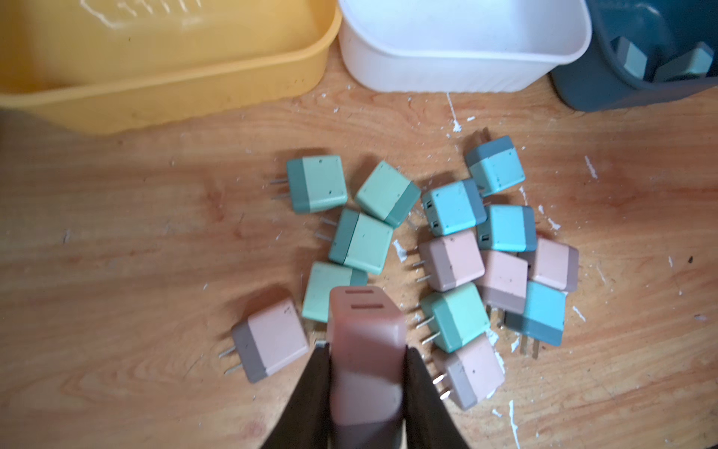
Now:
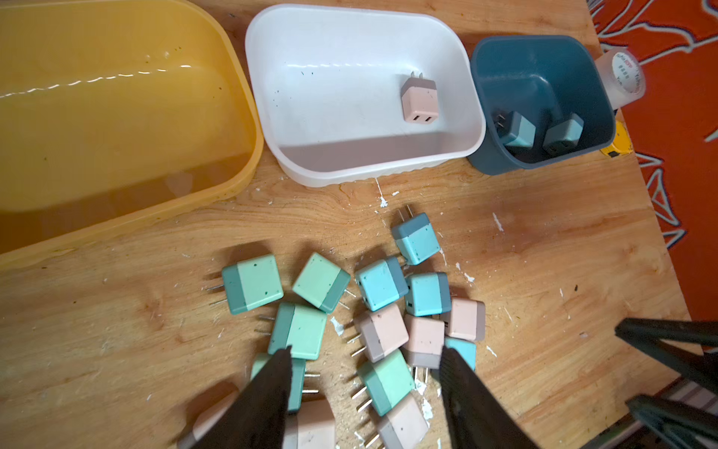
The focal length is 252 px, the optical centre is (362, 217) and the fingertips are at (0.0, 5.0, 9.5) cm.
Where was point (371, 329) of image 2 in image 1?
[442, 253]
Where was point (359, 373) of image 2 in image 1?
[423, 304]
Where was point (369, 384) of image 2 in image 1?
[437, 313]
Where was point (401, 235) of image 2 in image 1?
[479, 157]
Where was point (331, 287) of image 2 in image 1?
[399, 198]
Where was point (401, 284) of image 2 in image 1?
[478, 210]
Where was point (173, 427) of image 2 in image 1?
[226, 321]
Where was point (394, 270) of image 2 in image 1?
[471, 192]
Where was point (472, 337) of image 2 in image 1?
[561, 285]
